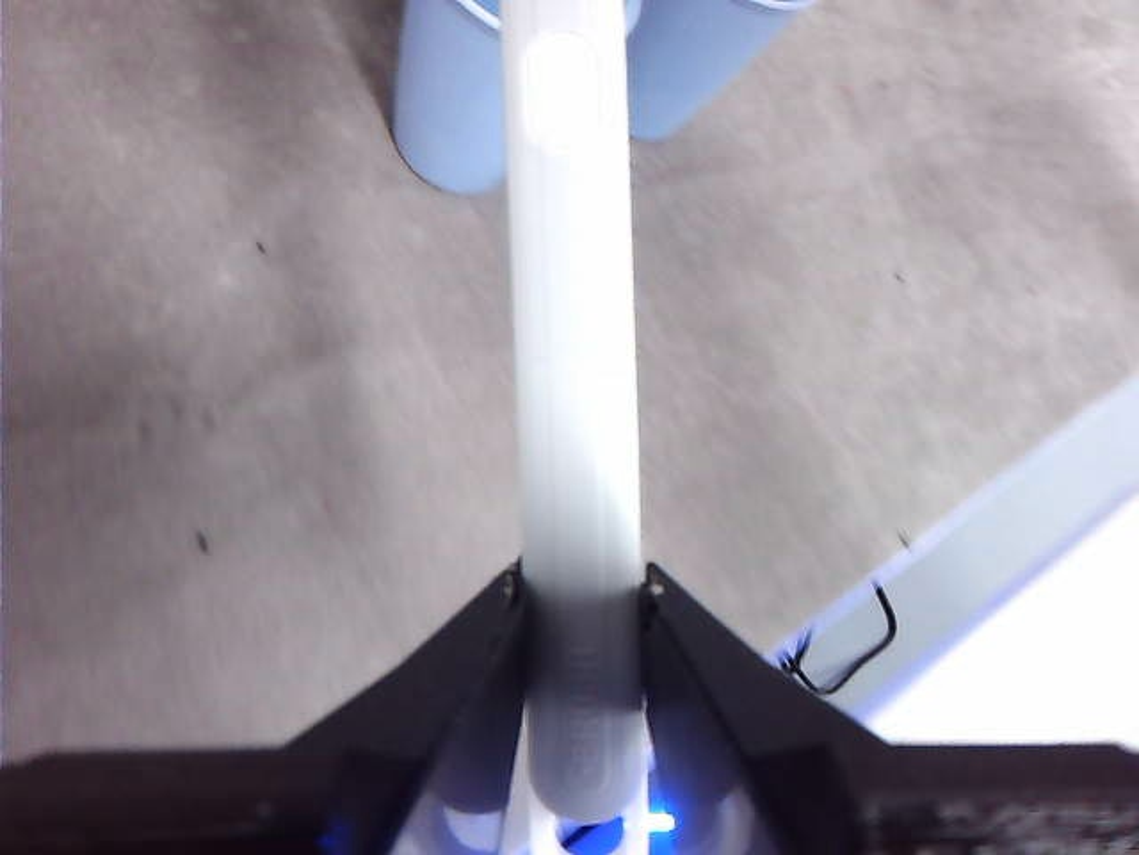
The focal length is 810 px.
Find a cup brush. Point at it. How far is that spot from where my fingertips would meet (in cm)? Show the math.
Where the fingertips would meet: pixel (582, 592), depth: about 13.3 cm
Cup brush: pixel (573, 410), depth: about 11.4 cm
Ahead = object depth - fingertip depth = 11.4 - 13.3 = -1.9 cm
Right of the fingertips: about -0.1 cm
Down from the fingertips: about -2.9 cm
Total distance = sqrt(ahead^2 + right^2 + down^2) = sqrt((-1.9)^2 + (-0.1)^2 + (-2.9)^2) = 3.5 cm
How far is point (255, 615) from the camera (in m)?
0.279
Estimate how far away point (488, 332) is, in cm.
35.5
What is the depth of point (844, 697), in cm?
37.7
